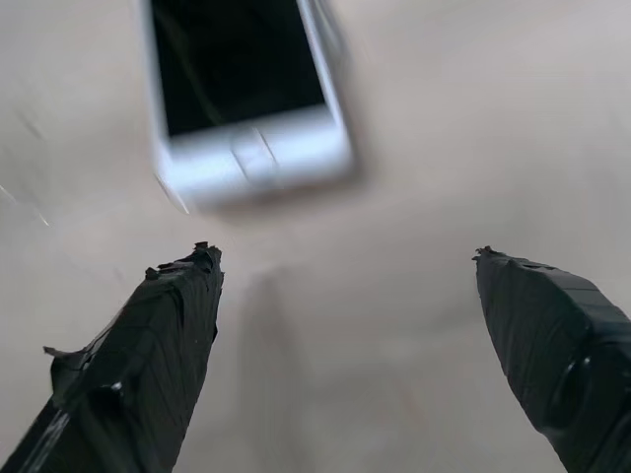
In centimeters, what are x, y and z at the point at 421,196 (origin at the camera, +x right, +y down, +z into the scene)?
(3.5, -1.3, 12.4)

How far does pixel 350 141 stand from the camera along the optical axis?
128 mm

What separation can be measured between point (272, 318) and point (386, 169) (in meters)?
0.059

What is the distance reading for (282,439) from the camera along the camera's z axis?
10.1 centimetres

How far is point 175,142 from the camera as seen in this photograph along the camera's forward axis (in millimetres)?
119

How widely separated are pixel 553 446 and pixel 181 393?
0.067m

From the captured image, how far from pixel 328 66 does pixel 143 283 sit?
0.093 meters

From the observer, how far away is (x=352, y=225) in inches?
4.82

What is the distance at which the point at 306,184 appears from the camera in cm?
12.5

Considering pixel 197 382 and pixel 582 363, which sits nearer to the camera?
pixel 582 363

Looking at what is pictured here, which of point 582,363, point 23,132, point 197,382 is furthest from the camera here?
point 23,132

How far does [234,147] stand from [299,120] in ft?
0.071

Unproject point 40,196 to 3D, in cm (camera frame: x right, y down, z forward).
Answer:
(-9.1, -1.3, 13.1)

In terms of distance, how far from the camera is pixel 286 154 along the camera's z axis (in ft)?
0.388

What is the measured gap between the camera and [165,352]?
0.216ft

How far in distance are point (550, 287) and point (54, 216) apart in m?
0.143

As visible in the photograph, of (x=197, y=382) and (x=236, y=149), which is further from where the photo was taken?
(x=236, y=149)

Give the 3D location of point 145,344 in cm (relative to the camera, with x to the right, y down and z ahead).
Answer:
(-2.6, 1.7, 6.2)

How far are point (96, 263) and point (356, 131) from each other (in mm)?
95

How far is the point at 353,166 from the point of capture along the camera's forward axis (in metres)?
0.126

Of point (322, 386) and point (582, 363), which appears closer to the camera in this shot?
point (582, 363)

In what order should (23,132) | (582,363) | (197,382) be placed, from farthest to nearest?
(23,132) → (197,382) → (582,363)

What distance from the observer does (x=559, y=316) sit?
0.218 feet
